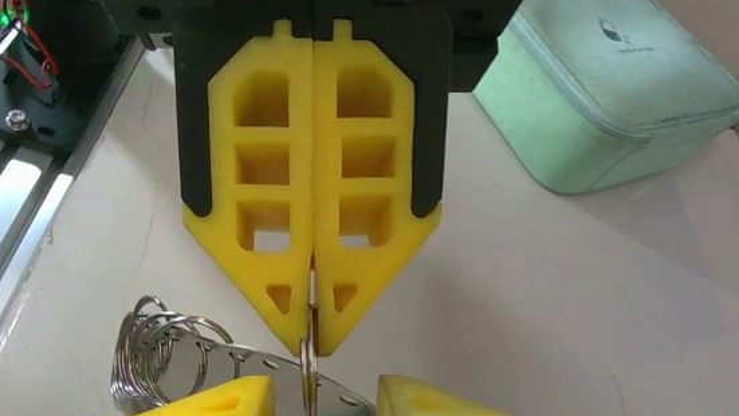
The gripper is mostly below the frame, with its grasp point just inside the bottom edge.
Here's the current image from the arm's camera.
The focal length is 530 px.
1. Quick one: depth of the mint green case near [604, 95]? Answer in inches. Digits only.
16.9
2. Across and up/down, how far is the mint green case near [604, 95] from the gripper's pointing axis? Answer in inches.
right by 9.0 and down by 1.4
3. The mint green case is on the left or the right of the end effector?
right
